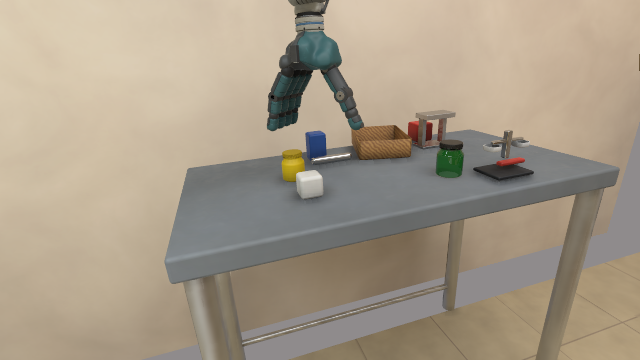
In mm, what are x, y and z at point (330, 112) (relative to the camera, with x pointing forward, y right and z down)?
(1181, 38, -247)

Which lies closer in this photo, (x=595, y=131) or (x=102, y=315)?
(x=102, y=315)

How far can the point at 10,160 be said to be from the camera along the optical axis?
939mm

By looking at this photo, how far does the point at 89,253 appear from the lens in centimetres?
108.9

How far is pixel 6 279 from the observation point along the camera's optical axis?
103.9cm

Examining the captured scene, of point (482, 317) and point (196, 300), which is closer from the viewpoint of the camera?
point (196, 300)

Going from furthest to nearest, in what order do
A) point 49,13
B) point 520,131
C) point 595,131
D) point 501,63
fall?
point 595,131 > point 520,131 > point 501,63 > point 49,13

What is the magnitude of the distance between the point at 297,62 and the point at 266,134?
51.2 centimetres

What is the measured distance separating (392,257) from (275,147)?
0.77 meters

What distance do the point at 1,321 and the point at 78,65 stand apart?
89.7 cm

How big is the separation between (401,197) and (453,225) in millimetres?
736

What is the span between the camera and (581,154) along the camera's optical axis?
5.416ft

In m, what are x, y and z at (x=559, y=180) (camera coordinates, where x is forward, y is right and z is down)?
(0.710, 0.528, 0.001)

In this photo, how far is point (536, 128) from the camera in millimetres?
1503

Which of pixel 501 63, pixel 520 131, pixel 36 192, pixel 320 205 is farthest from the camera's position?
pixel 520 131

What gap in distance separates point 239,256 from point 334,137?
764mm

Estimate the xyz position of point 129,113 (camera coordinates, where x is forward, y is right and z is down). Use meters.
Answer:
(0.990, -0.586, -0.204)

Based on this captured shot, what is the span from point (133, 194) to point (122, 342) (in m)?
0.61

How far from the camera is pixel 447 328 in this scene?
133.8cm

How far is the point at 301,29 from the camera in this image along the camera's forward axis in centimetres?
64.7

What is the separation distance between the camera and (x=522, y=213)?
166.3cm

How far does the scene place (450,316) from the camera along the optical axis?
1.40 m

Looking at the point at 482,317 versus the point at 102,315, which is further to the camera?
the point at 482,317
